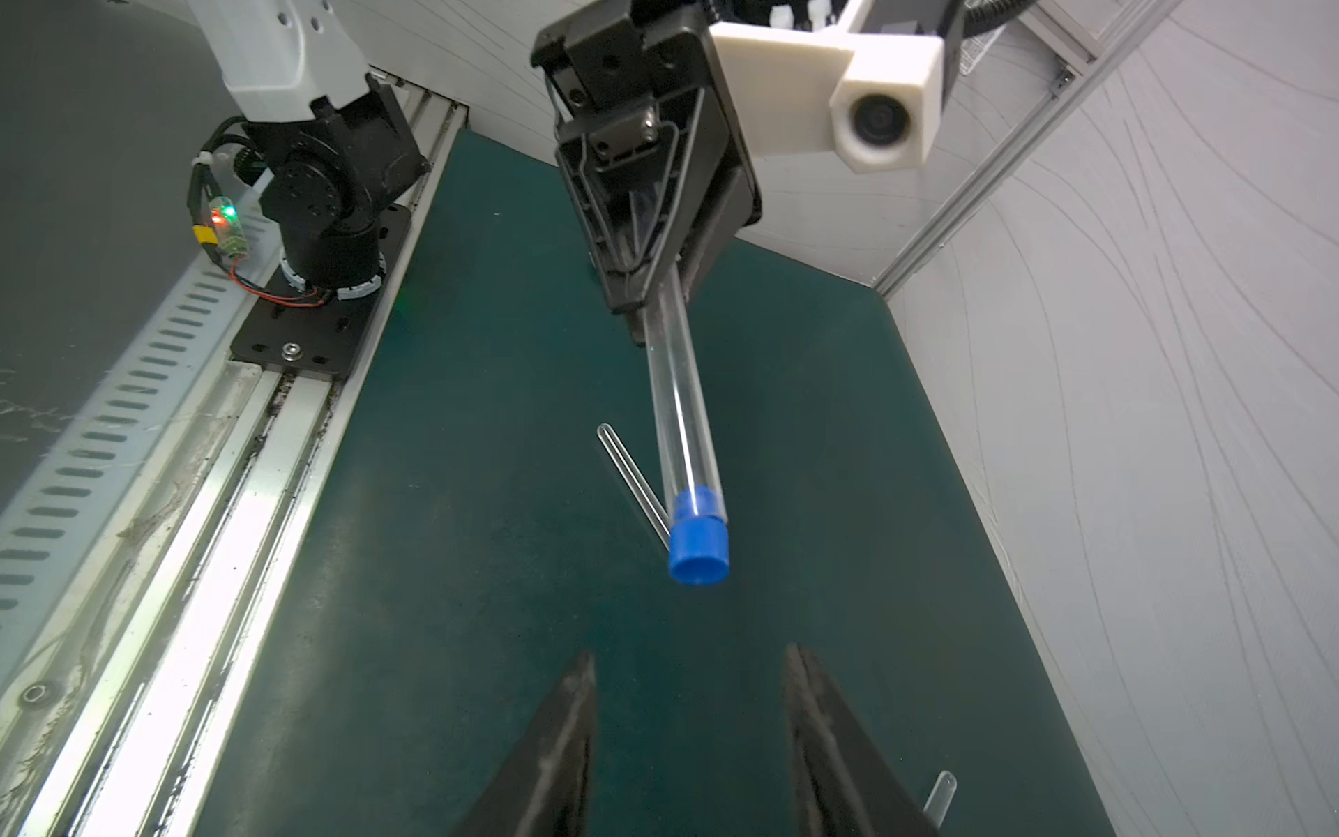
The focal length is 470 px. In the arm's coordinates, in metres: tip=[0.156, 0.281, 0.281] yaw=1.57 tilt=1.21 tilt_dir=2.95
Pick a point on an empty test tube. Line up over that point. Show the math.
Empty test tube: at (630, 472)
Where the gripper would land: (476, 776)
Gap right in the picture ≈ 0.075 m
Gap up in the picture ≈ 0.216 m
Picture right, in the arm's axes = (cos(yaw), sin(yaw)) = (cos(1.57), sin(1.57)) = (0.001, 1.000)
Picture up, in the arm's axes = (-sin(yaw), cos(yaw)) = (-1.000, 0.001)
Move = gap right · picture right + gap up · picture up = 0.075 · (0.001, 1.000) + 0.216 · (-1.000, 0.001) = (-0.216, 0.075) m
Target = tip + move = (0.156, 0.281) + (-0.216, 0.075) = (-0.060, 0.356) m
Distance to move = √((-0.216)² + 0.075²) = 0.229 m
Lined up before the move (within 0.02 m)? 0.229 ≥ 0.02, so no
